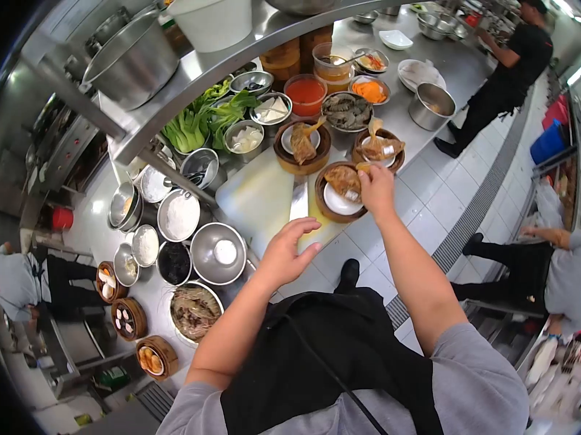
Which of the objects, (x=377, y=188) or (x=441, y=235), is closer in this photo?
(x=377, y=188)

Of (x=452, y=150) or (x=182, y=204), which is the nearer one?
(x=182, y=204)

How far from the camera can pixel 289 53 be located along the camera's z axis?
59.4 cm

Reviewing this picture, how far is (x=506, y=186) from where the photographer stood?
4.693 ft

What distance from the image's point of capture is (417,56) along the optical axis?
732 mm

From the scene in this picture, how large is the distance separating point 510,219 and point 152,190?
2.671 metres

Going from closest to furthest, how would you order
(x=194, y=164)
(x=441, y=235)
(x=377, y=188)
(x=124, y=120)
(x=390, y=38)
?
(x=124, y=120) → (x=377, y=188) → (x=194, y=164) → (x=390, y=38) → (x=441, y=235)

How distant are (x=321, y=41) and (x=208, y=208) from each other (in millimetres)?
700

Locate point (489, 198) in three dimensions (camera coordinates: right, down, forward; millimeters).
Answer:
(1829, -169, 1451)

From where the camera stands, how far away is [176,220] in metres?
0.671

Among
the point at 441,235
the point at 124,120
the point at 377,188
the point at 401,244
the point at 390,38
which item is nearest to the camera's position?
the point at 124,120

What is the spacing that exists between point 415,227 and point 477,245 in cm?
62.8

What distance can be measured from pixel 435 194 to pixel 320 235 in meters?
1.377

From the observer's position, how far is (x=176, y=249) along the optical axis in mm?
601

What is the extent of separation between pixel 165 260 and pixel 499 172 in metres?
2.673

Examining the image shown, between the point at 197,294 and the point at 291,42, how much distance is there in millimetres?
825

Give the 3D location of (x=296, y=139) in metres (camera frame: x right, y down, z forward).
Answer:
(0.013, -0.209, 0.579)

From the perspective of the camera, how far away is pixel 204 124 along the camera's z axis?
639mm

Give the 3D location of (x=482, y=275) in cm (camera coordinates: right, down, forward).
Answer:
(154.4, 49.0, 126.9)

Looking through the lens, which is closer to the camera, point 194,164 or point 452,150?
point 194,164

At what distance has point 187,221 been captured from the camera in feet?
2.249

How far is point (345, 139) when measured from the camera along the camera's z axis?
0.712 meters

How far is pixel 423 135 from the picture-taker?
29.16 inches
